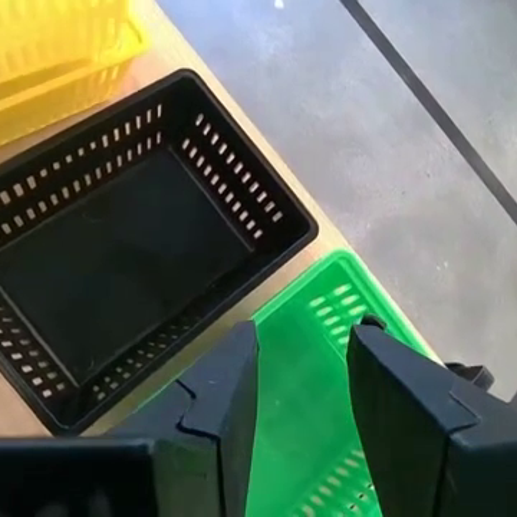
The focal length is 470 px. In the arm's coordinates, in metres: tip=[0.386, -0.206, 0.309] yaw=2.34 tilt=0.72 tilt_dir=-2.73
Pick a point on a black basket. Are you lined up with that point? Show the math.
Black basket: at (102, 250)
Where the gripper would land if it went straight down: (164, 386)
Offset right in the picture ≈ -0.054 m
Offset up in the picture ≈ 0.066 m
Picture right, in the arm's axes = (cos(yaw), sin(yaw)) = (cos(2.34), sin(2.34)) = (-0.696, 0.718)
Picture up, in the arm's axes = (-sin(yaw), cos(yaw)) = (-0.718, -0.696)
Move = offset right * picture right + offset up * picture up = -0.054 * (-0.696, 0.718) + 0.066 * (-0.718, -0.696) = (-0.010, -0.085) m
New position = tip + move = (0.386, -0.206) + (-0.010, -0.085) = (0.376, -0.291) m
Distance to move = sqrt((-0.010)^2 + (-0.085)^2) = 0.086 m
Lined up (within 0.02 m)? 0.086 >= 0.02, so no
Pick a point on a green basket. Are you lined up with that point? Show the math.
Green basket: at (332, 323)
Where the gripper would land if it went straight down: (164, 386)
Offset right in the picture ≈ 0.077 m
Offset up in the picture ≈ 0.031 m
Picture right, in the arm's axes = (cos(yaw), sin(yaw)) = (cos(2.34), sin(2.34)) = (-0.696, 0.718)
Picture up, in the arm's axes = (-sin(yaw), cos(yaw)) = (-0.718, -0.696)
Move = offset right * picture right + offset up * picture up = 0.077 * (-0.696, 0.718) + 0.031 * (-0.718, -0.696) = (-0.076, 0.034) m
New position = tip + move = (0.386, -0.206) + (-0.076, 0.034) = (0.310, -0.172) m
Distance to move = sqrt((-0.076)^2 + 0.034^2) = 0.083 m
Lined up (within 0.02 m)? 0.083 >= 0.02, so no
